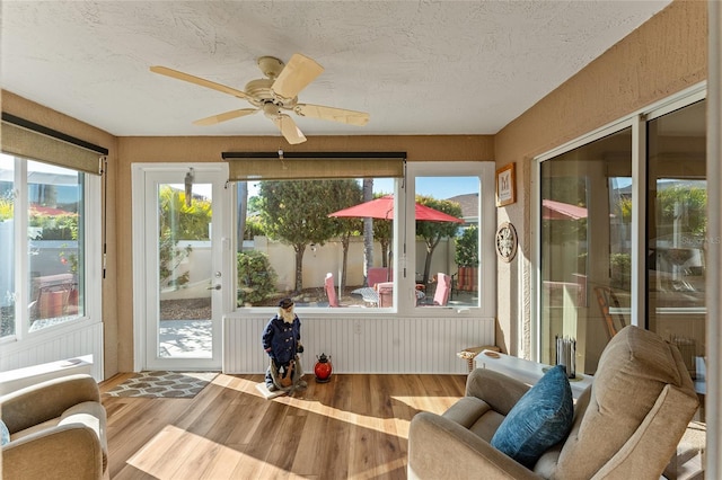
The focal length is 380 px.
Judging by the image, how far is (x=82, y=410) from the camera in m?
2.02

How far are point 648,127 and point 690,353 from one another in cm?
113

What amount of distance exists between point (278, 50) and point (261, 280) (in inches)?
92.5

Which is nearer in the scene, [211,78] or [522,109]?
[211,78]

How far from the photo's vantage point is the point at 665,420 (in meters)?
1.18

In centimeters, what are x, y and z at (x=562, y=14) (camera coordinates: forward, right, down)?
(179, 94, -106)

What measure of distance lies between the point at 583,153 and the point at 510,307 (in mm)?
1457

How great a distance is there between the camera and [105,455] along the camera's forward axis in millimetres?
1860

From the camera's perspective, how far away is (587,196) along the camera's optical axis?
253 cm

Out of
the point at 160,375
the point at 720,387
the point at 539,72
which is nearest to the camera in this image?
the point at 720,387

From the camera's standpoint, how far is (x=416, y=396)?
3.23 metres

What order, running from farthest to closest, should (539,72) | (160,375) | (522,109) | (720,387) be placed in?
(160,375)
(522,109)
(539,72)
(720,387)

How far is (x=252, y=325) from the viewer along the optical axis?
372 cm

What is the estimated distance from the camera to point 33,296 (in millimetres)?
2949

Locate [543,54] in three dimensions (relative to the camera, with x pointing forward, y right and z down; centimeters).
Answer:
(216, 103, -105)

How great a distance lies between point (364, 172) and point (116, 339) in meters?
2.91

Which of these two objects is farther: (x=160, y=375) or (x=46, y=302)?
(x=160, y=375)

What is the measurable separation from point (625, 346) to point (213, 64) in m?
2.45

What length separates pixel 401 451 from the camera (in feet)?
7.93

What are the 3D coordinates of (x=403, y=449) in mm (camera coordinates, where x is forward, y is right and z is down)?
(2441, 270, 1336)

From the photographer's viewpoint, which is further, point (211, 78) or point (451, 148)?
point (451, 148)

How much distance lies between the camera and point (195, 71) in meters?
2.32

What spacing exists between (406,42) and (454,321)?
2.60 m
